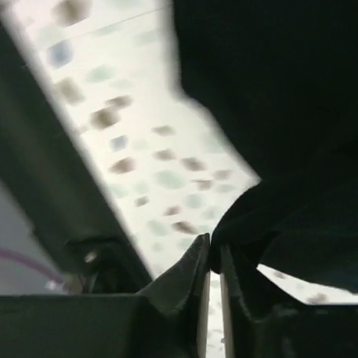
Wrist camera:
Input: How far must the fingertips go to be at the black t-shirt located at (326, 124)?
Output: 0.098 m
